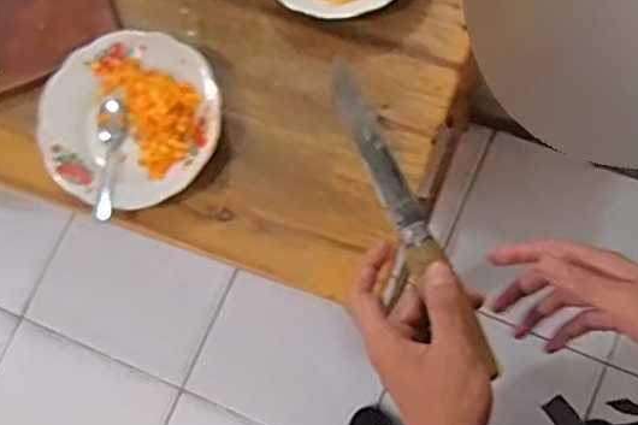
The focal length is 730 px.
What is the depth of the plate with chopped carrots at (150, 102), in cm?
83.1
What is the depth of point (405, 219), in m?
0.487
